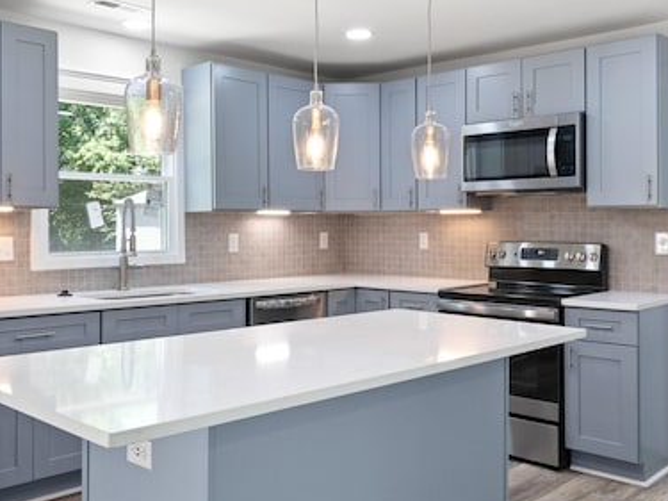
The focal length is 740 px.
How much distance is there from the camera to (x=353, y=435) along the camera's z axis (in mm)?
2160

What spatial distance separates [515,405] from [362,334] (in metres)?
1.86

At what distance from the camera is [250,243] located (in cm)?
501

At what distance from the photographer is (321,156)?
2368mm

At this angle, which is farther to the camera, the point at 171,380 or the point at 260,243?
the point at 260,243

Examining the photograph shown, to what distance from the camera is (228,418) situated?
1586mm

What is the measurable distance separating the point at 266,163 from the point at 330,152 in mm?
2338

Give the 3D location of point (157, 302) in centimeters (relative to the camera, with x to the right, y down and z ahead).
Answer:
(-89, 26, 371)

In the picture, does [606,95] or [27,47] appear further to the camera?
[606,95]

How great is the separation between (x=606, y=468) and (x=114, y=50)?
137 inches

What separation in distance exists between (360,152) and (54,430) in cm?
269

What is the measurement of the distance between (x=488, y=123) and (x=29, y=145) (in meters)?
2.57

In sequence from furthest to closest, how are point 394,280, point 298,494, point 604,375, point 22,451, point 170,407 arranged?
point 394,280 → point 604,375 → point 22,451 → point 298,494 → point 170,407

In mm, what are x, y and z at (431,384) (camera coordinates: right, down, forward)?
(313, 430, 2442)

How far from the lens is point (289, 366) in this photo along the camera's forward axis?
81.2 inches

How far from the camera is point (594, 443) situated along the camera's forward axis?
12.8ft

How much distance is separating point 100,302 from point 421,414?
1809 mm

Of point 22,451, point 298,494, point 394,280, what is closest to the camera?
point 298,494

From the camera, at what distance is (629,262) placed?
4323mm

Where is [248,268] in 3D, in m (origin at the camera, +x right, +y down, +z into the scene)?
(-0.58, 0.12, 4.99)

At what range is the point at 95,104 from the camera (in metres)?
4.13

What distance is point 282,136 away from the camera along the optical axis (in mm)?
4760
